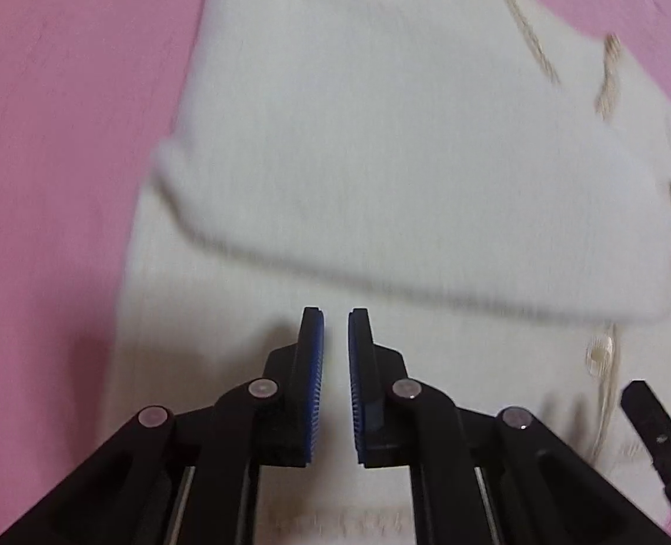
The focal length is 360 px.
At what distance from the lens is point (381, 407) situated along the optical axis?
0.07m

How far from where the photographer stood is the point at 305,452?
6.7 centimetres

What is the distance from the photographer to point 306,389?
3.16 inches

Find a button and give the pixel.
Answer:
(600,351)

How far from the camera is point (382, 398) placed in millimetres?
77

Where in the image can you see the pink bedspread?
[23,112]

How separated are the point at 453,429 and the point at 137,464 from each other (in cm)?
6.1

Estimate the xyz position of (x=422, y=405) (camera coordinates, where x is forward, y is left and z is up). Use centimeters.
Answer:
(7.3, -1.8, -2.9)

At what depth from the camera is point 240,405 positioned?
0.237 feet

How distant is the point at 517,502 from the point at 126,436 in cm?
7.5

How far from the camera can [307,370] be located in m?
0.09

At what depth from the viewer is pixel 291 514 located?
0.14 meters

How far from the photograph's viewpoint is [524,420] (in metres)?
0.07

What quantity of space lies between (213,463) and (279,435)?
0.02 m

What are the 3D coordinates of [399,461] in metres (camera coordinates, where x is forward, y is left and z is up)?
(0.068, -0.013, -0.040)
